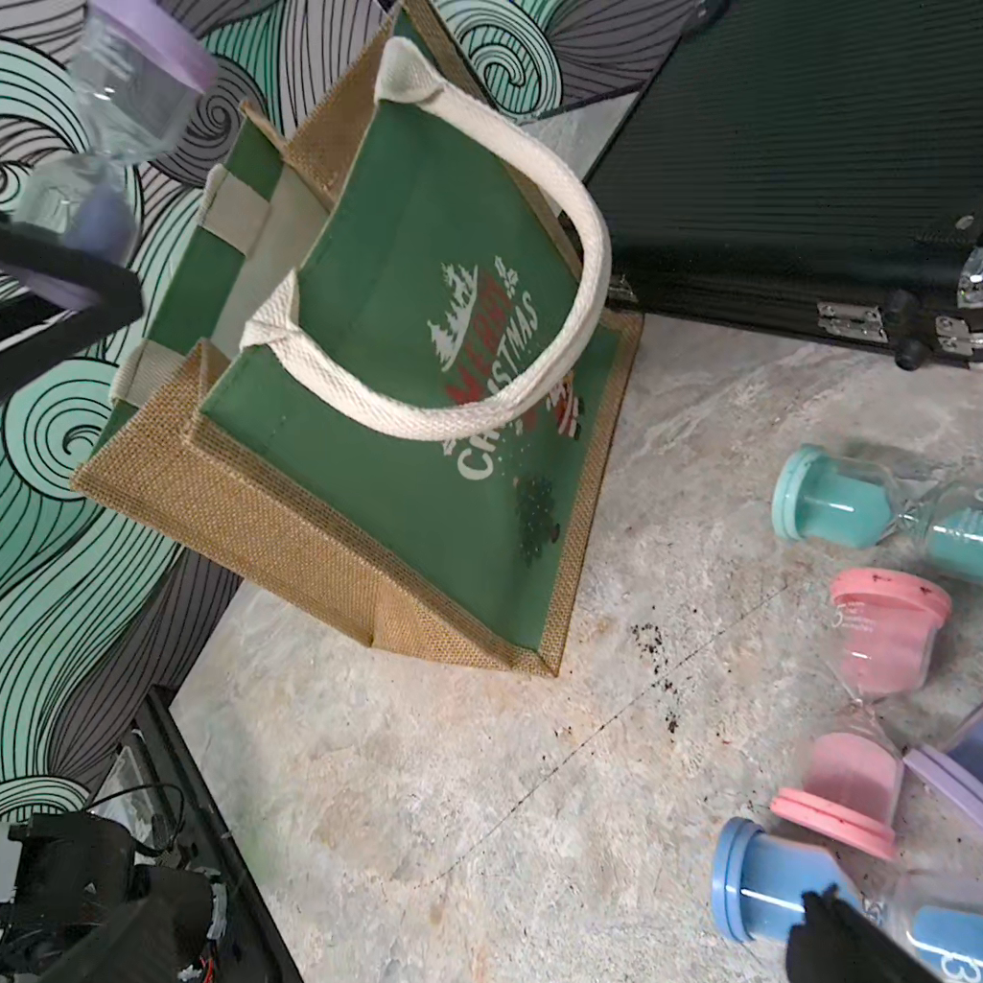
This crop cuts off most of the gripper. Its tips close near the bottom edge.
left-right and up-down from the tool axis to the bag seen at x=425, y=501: 0.022 metres to the left and 0.030 metres down
